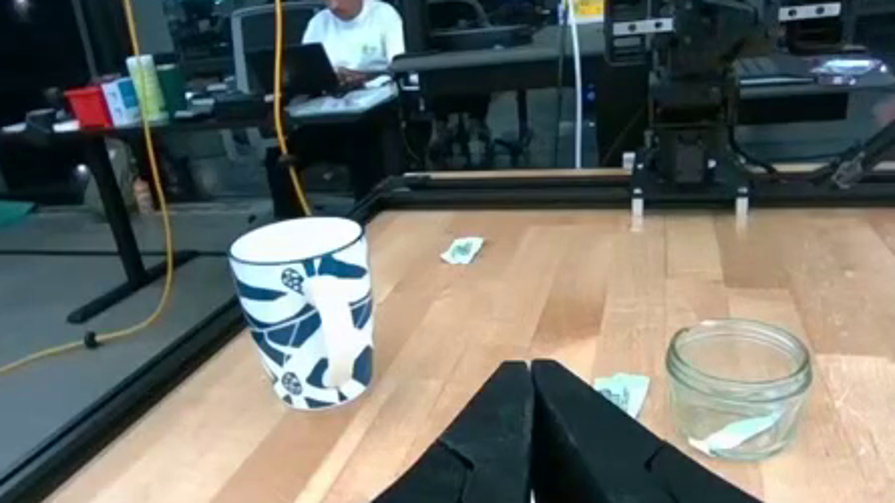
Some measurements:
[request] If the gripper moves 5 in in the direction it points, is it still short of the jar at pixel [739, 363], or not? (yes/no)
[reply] yes
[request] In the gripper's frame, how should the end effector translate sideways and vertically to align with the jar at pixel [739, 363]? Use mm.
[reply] 152 mm right and 119 mm down
